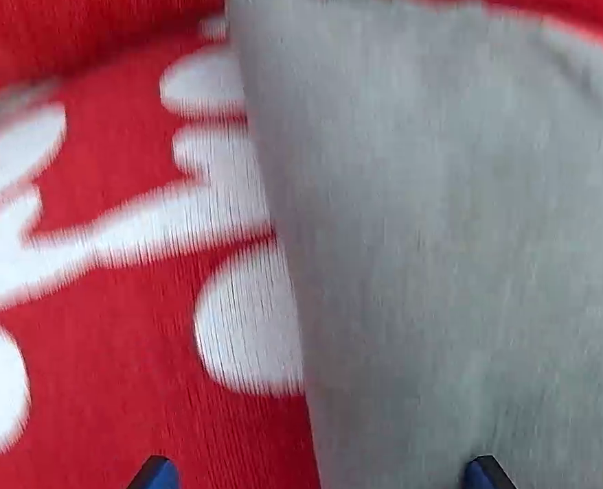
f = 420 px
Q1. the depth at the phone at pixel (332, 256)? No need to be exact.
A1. I can't see the phone here.

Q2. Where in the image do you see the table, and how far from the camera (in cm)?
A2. I can't see the table here.

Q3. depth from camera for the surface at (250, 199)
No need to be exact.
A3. Close to 17 centimeters.

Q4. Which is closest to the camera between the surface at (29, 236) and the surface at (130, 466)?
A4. That's the surface at (130, 466).

